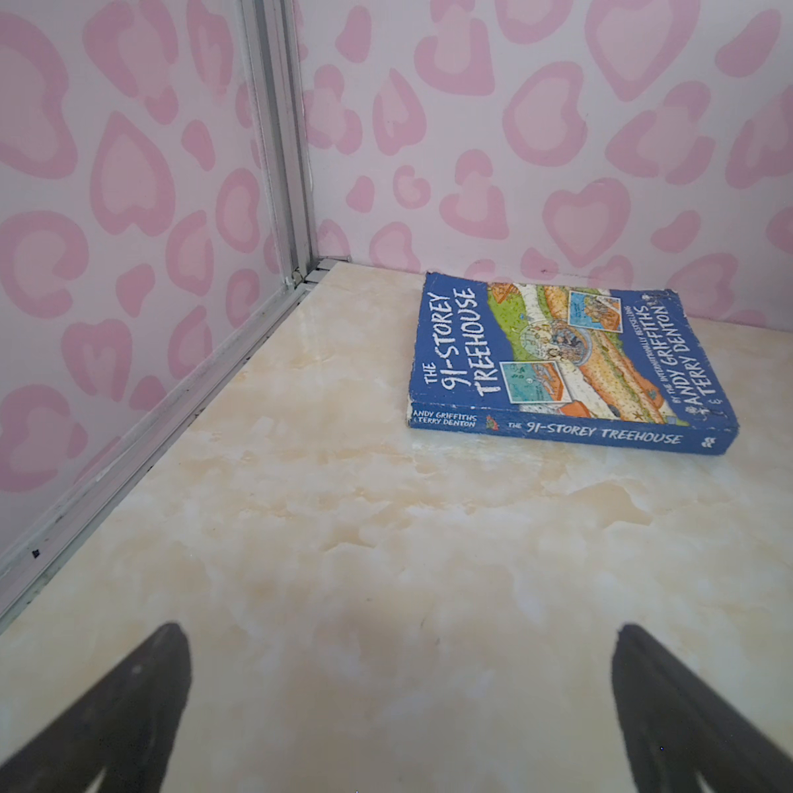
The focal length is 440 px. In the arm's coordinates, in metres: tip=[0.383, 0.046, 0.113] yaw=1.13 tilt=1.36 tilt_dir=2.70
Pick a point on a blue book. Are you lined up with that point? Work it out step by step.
Blue book: pixel (568, 364)
Going straight down, the gripper lands at: (386, 789)
Offset right in the picture ≈ 0.121 m
Offset up in the picture ≈ 0.202 m
Picture right, in the arm's axes = (cos(yaw), sin(yaw)) = (cos(1.13), sin(1.13)) = (0.427, 0.904)
Picture up, in the arm's axes = (-sin(yaw), cos(yaw)) = (-0.904, 0.427)
Move = offset right * picture right + offset up * picture up = 0.121 * (0.427, 0.904) + 0.202 * (-0.904, 0.427) = (-0.131, 0.196) m
Target = tip + move = (0.383, 0.046) + (-0.131, 0.196) = (0.252, 0.242) m
Length of the move = sqrt((-0.131)^2 + 0.196^2) = 0.236 m
Lined up (within 0.02 m)? 0.236 >= 0.02, so no
